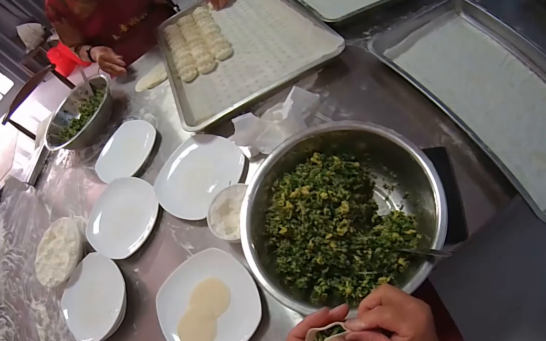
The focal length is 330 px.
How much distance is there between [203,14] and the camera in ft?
2.96

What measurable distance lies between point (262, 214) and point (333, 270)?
139mm

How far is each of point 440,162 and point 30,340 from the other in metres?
0.98

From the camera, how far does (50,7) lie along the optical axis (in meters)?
0.79

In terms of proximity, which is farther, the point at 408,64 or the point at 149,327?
the point at 408,64

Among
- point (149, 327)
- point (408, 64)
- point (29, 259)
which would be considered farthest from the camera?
point (29, 259)

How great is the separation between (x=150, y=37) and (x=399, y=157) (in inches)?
35.01

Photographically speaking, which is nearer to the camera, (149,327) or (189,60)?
(149,327)

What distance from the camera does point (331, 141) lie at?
56.2cm

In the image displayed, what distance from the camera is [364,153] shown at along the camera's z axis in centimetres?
52.3

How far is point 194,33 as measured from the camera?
877 mm

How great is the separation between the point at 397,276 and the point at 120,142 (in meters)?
0.65

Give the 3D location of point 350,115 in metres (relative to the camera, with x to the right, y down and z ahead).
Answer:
(0.147, -0.105, 0.594)

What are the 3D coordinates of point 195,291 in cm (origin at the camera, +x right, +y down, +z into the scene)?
(-12.4, 19.8, 49.6)

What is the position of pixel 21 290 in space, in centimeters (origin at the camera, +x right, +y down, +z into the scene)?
(-68.6, 31.6, 64.5)

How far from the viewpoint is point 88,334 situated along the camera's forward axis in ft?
1.59

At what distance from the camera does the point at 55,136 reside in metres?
0.85

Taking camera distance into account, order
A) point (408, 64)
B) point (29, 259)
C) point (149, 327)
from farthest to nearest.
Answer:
point (29, 259) → point (408, 64) → point (149, 327)

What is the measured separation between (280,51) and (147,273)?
0.57 m

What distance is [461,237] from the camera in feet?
1.38

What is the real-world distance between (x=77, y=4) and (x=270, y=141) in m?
0.81

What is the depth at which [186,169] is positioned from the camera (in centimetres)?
60.5
